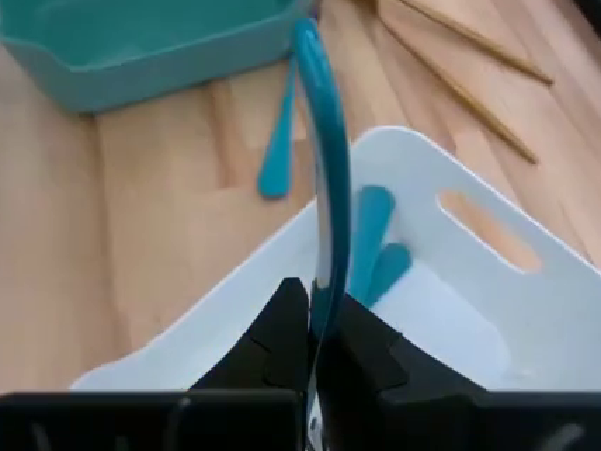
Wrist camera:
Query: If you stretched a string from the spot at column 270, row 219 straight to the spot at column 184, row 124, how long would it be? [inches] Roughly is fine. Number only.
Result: 4
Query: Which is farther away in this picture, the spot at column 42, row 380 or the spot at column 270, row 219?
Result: spot at column 270, row 219
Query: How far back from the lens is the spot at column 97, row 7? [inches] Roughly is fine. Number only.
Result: 13
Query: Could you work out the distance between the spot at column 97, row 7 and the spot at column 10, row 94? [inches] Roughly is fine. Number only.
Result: 4
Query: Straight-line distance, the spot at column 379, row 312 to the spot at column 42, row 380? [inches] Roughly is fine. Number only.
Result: 7
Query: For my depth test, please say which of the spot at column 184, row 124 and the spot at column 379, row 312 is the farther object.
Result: spot at column 184, row 124
